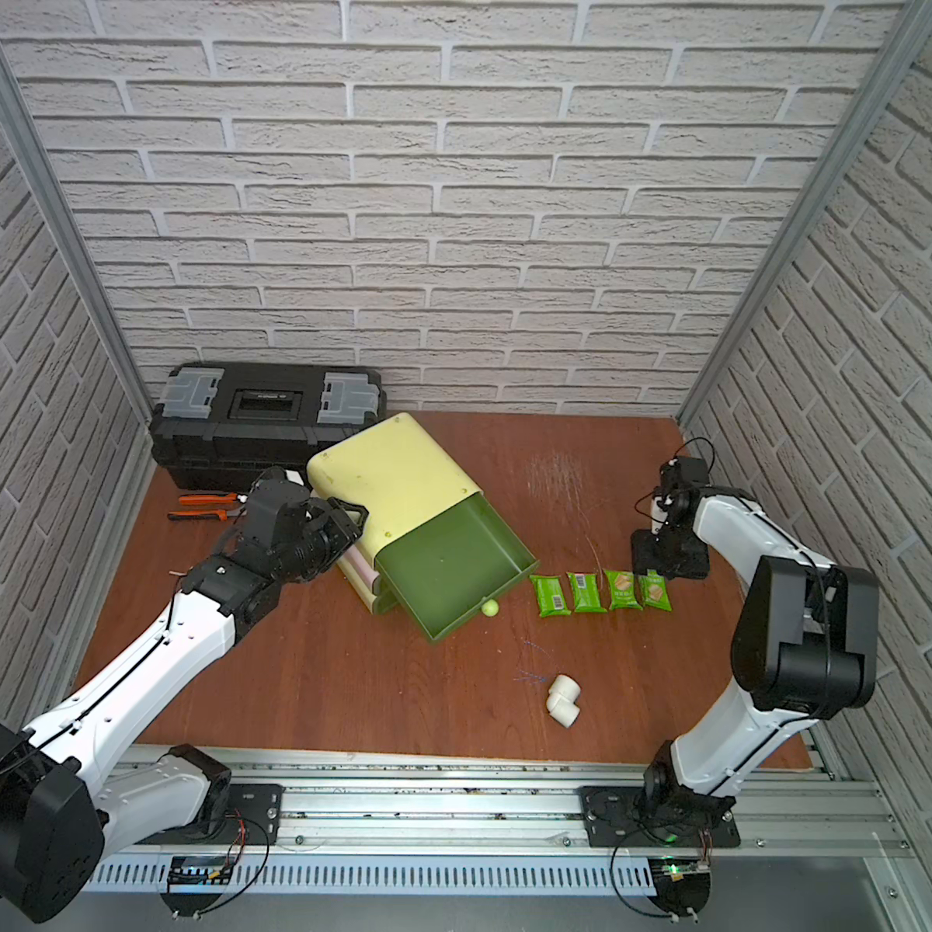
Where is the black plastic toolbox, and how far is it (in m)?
(213, 426), 0.972 m
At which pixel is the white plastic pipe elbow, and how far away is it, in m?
(564, 693), 0.836 m
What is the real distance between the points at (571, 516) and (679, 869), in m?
0.554
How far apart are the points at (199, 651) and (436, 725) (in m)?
0.457
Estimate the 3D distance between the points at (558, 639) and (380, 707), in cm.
31.1
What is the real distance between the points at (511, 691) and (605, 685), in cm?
14.7
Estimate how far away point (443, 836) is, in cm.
74.9
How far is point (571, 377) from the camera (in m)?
1.196
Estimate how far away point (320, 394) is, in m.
1.015
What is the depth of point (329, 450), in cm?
86.8
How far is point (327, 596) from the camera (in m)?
0.964
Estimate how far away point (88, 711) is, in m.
0.441
